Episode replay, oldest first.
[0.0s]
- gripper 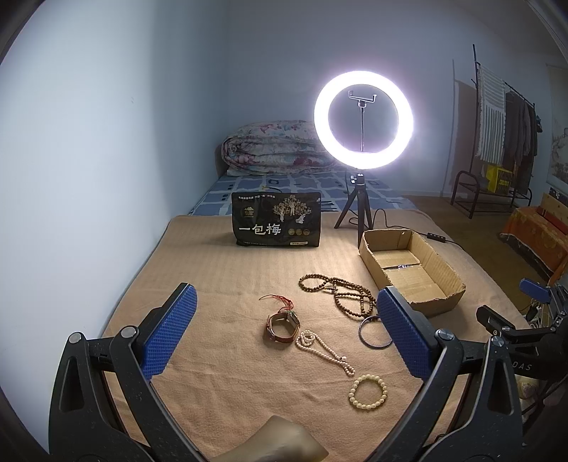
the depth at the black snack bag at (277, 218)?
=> 0.578m
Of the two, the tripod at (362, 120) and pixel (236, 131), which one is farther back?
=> Pixel (236, 131)
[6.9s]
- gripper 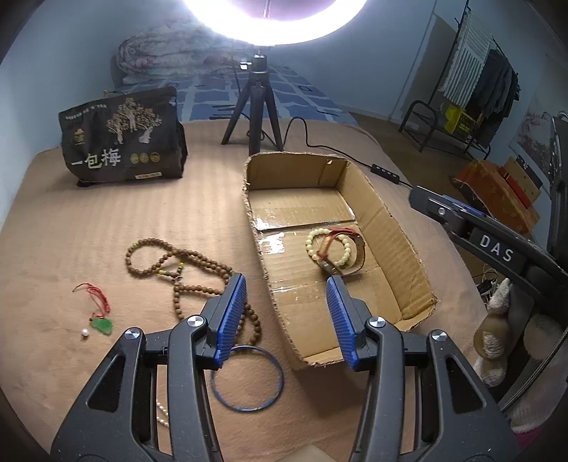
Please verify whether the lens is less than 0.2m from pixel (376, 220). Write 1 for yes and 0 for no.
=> 0
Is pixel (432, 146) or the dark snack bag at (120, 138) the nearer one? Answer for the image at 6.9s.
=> The dark snack bag at (120, 138)
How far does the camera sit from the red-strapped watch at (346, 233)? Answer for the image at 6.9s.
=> 0.272m
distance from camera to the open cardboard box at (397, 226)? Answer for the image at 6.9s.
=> 0.256m
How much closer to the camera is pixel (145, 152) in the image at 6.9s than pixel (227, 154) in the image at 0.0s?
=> 0.955m
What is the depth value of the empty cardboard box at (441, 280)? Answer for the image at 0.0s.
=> 0.405m
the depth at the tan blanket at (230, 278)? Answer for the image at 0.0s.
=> 0.482m
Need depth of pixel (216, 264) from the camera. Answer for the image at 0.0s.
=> 0.525m
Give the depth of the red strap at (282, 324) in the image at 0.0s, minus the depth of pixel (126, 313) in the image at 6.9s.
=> 0.188m
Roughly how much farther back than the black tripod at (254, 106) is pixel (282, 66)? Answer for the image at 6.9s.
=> 0.902m
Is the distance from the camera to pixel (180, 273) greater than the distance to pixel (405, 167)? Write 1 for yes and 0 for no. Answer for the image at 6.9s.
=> 0
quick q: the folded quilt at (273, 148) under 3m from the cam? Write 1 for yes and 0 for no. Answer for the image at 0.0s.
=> 1
